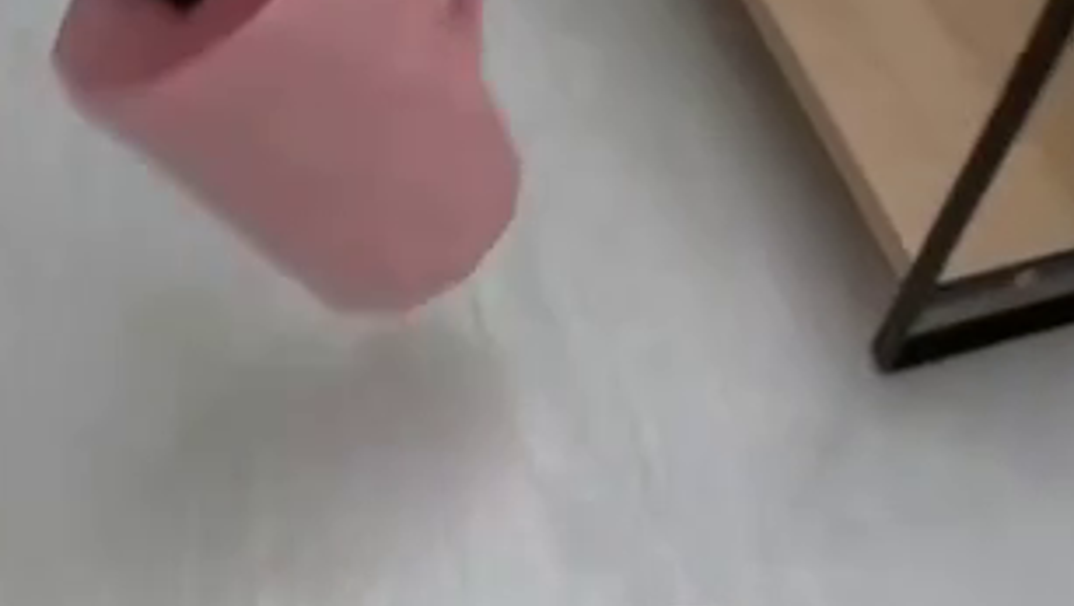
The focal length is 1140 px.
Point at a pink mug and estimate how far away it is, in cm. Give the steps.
Pixel: (295, 92)
Edges: (80, 106), (476, 52)
Apparent size = sqrt((476 - 80)**2 + (106 - 52)**2) = 400 px
Real size ~ 9.4 cm
Distance = focal length * real size / apparent size = 1140 * 9.4 / 400 = 26.8 cm
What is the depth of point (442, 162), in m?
0.28
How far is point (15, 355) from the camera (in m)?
0.37
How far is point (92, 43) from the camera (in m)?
0.28
